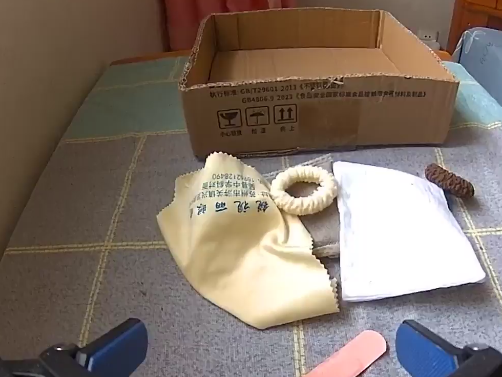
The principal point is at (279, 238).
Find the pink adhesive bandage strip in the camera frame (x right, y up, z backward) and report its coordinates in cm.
(3.9, -8.2, -21.4)
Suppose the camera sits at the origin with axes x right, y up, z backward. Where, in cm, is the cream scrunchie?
(3.6, 2.5, -26.4)
